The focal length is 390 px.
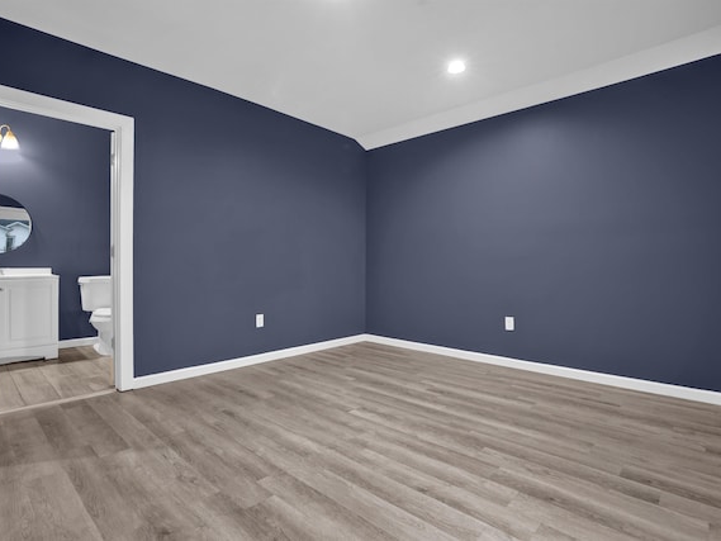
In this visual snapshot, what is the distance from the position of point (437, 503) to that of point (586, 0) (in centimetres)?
277

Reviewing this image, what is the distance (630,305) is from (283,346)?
3040 mm

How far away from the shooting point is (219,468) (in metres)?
1.80

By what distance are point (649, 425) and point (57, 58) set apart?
437 centimetres

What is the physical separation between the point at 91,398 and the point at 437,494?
246 cm

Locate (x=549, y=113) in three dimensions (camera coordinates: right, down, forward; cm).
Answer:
(163, -136, 341)

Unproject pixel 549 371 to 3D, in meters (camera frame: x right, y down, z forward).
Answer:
(1.62, 0.87, 3.40)

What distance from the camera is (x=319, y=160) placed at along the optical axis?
4366mm

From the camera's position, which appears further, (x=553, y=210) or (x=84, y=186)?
(x=84, y=186)

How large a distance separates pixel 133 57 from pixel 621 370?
4365mm

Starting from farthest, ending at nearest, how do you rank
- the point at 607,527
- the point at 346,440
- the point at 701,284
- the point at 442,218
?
the point at 442,218 > the point at 701,284 > the point at 346,440 > the point at 607,527

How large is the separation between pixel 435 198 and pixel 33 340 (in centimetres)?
425

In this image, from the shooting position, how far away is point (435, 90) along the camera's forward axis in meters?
3.50

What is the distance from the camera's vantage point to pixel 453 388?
3.01 metres

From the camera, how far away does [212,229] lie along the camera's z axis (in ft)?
11.2

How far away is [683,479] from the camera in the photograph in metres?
1.72

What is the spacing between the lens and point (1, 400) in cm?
266

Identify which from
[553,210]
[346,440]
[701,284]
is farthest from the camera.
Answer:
[553,210]

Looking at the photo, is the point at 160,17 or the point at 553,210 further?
the point at 553,210

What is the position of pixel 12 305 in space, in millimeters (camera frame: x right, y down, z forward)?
(-3270, 332, 3639)

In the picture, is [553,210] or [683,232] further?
[553,210]

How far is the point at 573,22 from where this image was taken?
2.49m

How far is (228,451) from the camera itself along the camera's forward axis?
1.96 m
